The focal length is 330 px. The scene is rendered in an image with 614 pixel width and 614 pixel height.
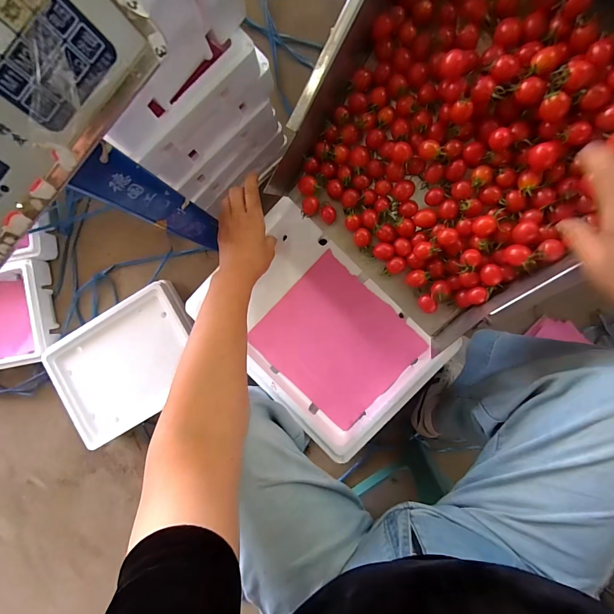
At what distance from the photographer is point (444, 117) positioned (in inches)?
14.89

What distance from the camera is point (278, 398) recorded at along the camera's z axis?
0.492 meters

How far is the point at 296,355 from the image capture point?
55.0cm

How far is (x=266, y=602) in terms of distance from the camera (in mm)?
381

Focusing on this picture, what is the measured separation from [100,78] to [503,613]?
0.453m

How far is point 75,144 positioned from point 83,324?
744mm

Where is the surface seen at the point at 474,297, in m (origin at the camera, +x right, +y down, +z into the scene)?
(0.207, -0.011, 0.402)

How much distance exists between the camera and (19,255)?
785mm

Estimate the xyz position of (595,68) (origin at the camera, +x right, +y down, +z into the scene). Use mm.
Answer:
(276, -228, 311)

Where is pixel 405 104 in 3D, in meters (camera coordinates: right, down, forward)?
(0.117, -0.241, 0.386)

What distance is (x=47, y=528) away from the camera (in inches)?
33.63

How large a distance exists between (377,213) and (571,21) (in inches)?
9.99

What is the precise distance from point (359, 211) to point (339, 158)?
7.4 centimetres

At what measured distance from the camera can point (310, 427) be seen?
489 millimetres

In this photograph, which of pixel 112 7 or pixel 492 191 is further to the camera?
pixel 492 191

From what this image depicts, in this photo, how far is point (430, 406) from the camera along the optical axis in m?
0.698

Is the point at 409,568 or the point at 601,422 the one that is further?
the point at 601,422

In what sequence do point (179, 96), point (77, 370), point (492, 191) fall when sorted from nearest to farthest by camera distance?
point (492, 191), point (179, 96), point (77, 370)

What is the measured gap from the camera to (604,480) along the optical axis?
34.5 centimetres

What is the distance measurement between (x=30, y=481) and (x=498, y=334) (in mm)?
1182

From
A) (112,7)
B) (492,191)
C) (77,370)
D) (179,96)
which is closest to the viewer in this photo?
(112,7)

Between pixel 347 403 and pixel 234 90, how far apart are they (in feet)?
1.751
